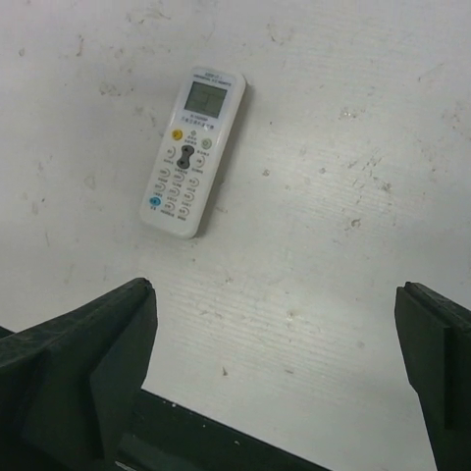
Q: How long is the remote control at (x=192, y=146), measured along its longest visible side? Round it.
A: 0.12 metres
